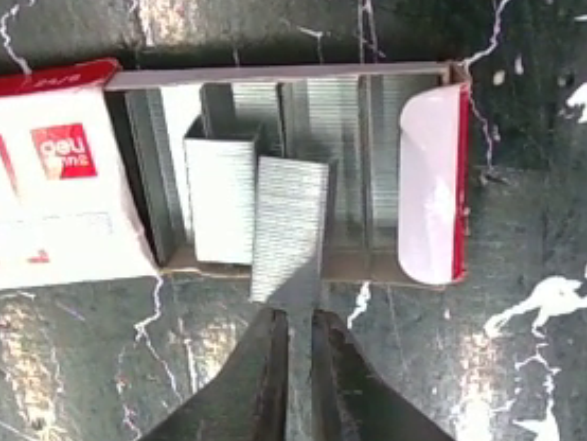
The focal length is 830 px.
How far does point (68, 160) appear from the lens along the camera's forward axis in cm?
14.4

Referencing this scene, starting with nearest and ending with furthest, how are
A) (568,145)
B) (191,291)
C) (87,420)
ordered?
(568,145) < (191,291) < (87,420)

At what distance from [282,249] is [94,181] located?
35 mm

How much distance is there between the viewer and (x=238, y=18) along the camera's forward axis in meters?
0.138

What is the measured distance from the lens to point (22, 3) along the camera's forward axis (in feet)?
0.471

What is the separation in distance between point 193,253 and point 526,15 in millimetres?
72

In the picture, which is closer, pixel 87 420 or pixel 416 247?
pixel 416 247

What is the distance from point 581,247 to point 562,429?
0.153 ft

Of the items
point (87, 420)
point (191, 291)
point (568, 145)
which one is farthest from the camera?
point (87, 420)

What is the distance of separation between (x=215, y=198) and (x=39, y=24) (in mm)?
43

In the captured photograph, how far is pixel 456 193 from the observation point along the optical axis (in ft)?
0.445

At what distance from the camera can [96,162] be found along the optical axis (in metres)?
0.144

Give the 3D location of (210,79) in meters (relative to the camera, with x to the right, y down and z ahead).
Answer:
(-0.014, -0.023, 0.139)

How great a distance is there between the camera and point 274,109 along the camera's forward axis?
0.464 ft

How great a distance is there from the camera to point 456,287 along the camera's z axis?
6.30 inches

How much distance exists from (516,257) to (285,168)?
0.048 m

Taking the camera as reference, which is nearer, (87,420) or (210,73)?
(210,73)

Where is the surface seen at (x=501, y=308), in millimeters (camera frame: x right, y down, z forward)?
(40, 17, 161)

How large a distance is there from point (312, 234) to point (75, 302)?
62 mm

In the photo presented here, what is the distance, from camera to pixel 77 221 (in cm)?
15.0

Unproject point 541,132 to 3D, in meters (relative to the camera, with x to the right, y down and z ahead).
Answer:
(0.042, -0.015, 0.140)

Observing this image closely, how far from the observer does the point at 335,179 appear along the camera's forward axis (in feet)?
0.477

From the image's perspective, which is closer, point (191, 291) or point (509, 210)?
point (509, 210)
